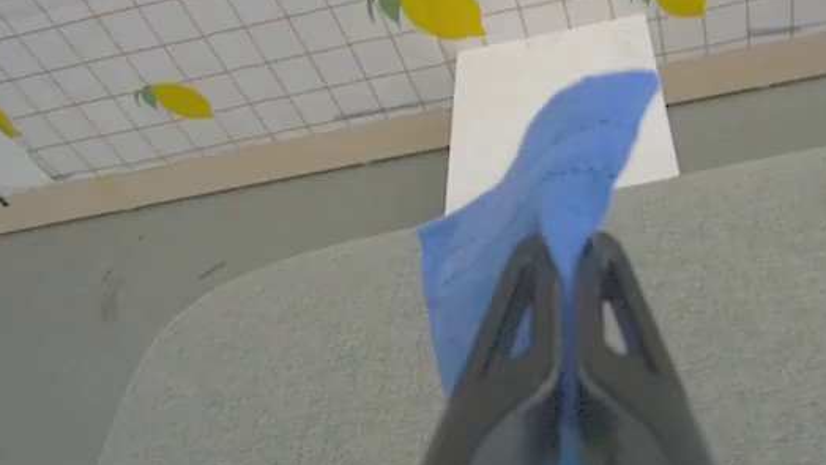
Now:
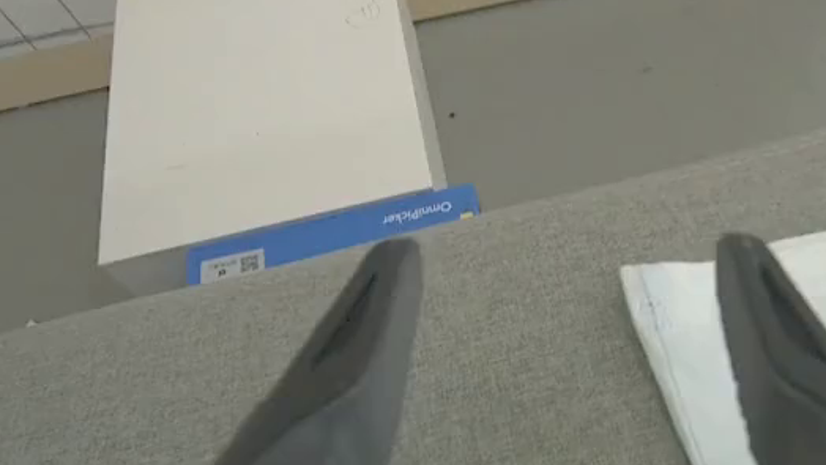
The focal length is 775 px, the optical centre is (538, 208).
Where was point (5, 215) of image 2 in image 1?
[349, 236]
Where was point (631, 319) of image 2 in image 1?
out of view
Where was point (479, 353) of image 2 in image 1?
[755, 208]
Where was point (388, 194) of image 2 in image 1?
hidden
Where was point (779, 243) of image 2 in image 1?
out of view
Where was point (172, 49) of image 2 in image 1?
[493, 109]
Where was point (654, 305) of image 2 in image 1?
out of view
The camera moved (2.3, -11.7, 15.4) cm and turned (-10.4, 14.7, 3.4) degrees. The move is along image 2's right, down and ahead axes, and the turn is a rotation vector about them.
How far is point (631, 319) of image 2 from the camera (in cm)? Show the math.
In image 1: out of view, so can't triangulate
Depth by eye: about 23.1 cm
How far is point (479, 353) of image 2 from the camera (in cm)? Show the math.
In image 1: (755, 208)
Lens distortion: small
Corrected for the turn = (755, 208) rotated by (10.4, -14.7, -3.4) degrees = (548, 61)
Parallax in y = 61 - 353 = -292 px
Pixels from centre = 61 - 208 = -147 px
Depth = (focal length * move down - pixels from centre * move ahead) / parallax = (775 * (-11.7) - (-147) * 15.4) / (-292) = (-9067.5 - (-2263.8)) / (-292) = -6803.7 / (-292) = 23.3 cm
